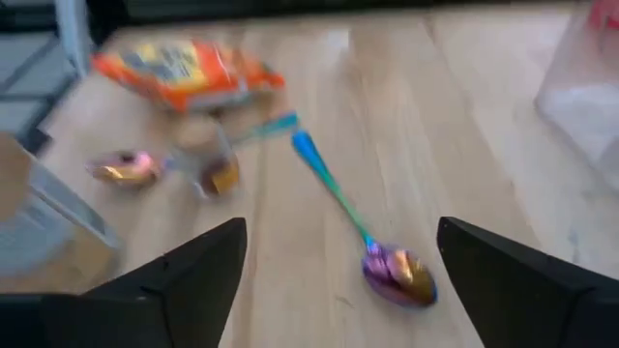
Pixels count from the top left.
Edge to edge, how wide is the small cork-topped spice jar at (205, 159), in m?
0.038 m, roughly.
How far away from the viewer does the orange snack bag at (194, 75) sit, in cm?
Its depth is about 25.9 cm.
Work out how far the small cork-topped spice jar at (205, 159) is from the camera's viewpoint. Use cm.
20.8 cm or so.
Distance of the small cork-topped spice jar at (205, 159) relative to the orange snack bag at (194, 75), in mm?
Straight line: 92 mm.
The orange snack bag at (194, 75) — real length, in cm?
14.5 cm or so.
